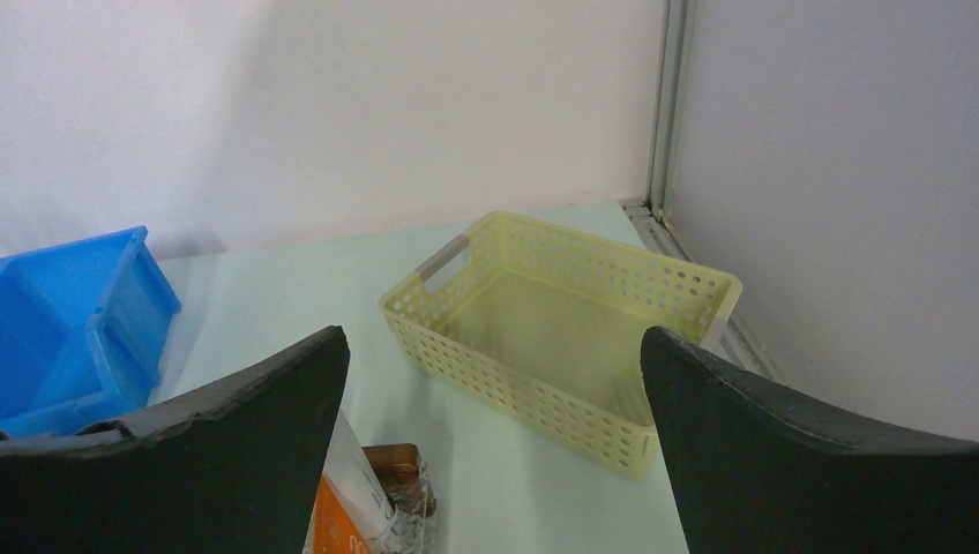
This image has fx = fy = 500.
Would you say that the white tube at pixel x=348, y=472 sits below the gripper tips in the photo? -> Yes.
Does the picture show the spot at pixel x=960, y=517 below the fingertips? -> Yes.
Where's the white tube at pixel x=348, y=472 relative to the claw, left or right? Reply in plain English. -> With respect to the fingers, the white tube at pixel x=348, y=472 is located on the left.
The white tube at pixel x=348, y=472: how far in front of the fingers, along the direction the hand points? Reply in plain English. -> For the fingertips to be even with the white tube at pixel x=348, y=472, the arm must advance 12 millimetres.
